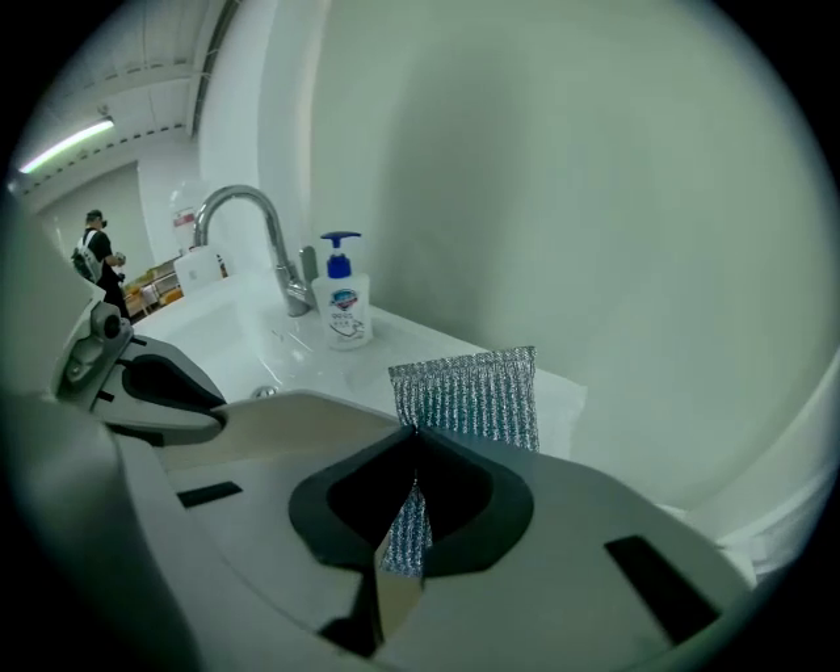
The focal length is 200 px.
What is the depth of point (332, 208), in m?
0.459
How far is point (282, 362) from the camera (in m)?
0.294
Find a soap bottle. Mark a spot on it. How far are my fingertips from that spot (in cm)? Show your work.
Where the fingertips would meet: at (407, 425), depth ≈ 10.7 cm
Soap bottle: at (343, 294), depth ≈ 24.5 cm
Ahead = object depth - fingertip depth = 24.5 - 10.7 = 13.8 cm
Right of the fingertips ≈ -9.2 cm
Down from the fingertips ≈ -10.1 cm
Distance = sqrt(ahead^2 + right^2 + down^2) = sqrt(13.8^2 + (-9.2)^2 + (-10.1)^2) = 19.4 cm
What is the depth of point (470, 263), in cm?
33.5
